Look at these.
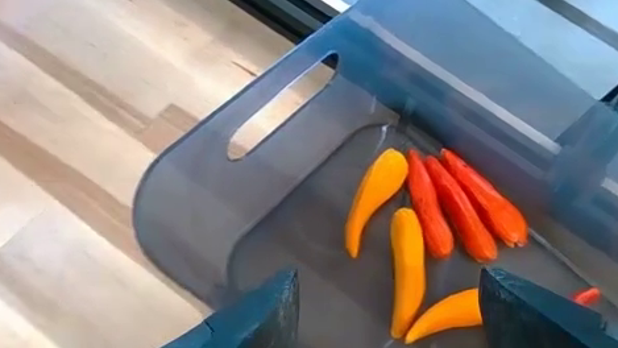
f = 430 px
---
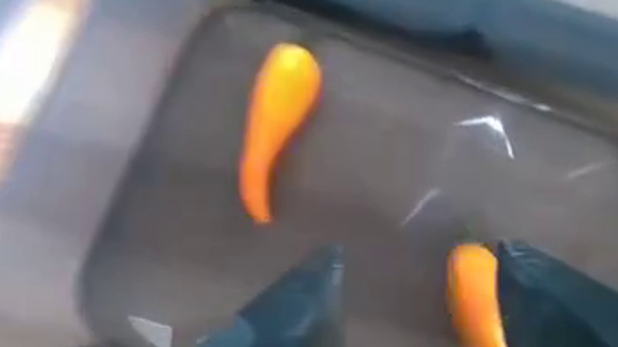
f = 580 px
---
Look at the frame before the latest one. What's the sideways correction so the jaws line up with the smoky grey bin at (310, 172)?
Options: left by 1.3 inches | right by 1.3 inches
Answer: left by 1.3 inches
